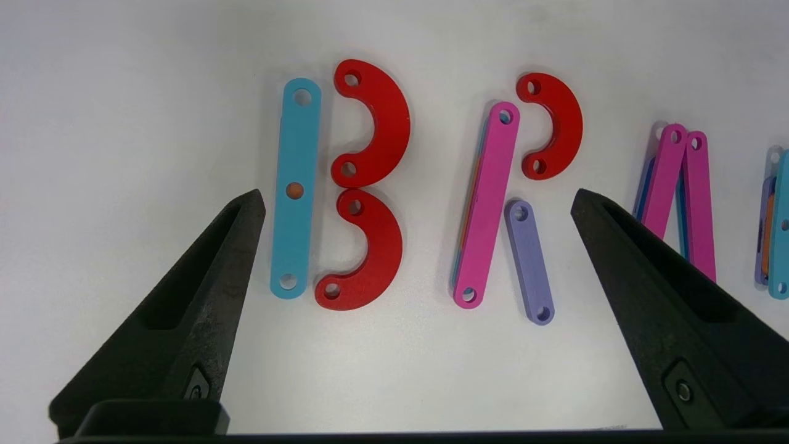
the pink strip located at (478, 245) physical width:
21 millimetres.
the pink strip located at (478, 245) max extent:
131 millimetres.
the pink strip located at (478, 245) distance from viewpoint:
249 millimetres.
